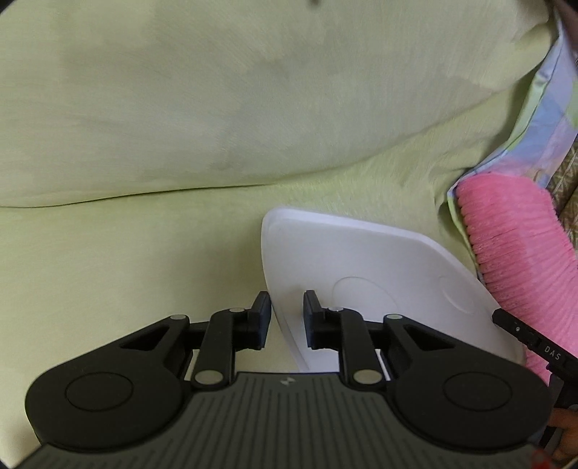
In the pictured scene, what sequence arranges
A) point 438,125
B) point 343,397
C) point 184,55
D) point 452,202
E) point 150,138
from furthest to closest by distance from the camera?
point 452,202 > point 438,125 > point 150,138 > point 184,55 > point 343,397

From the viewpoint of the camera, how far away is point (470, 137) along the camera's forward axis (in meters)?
0.329

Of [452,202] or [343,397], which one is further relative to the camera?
[452,202]

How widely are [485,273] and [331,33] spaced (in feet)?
1.231

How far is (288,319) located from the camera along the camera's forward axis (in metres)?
0.166

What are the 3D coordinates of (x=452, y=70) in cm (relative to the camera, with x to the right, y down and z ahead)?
(19.1, -19.8, 23.1)

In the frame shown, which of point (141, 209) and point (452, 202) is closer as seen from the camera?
point (141, 209)

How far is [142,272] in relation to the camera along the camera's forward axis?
0.798 feet

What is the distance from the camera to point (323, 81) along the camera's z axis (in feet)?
0.733

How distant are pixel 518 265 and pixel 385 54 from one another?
344 mm

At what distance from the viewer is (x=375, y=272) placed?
0.223 metres

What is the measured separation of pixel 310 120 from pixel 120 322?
0.910 ft

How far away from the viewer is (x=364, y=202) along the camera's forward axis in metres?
0.369

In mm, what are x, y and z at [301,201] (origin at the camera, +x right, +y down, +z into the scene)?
(14, -47, 336)

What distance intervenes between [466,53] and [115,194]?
17.46 inches

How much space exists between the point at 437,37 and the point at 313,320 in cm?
29.1

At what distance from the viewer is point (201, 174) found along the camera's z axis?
0.288 metres

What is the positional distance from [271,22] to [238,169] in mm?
173

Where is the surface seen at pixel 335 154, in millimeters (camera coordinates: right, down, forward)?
(58, -107, 330)

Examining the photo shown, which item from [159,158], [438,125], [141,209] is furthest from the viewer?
[438,125]

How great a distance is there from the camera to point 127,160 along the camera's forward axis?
0.232 meters

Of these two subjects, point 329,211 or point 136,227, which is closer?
point 136,227

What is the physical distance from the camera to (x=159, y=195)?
0.956 ft
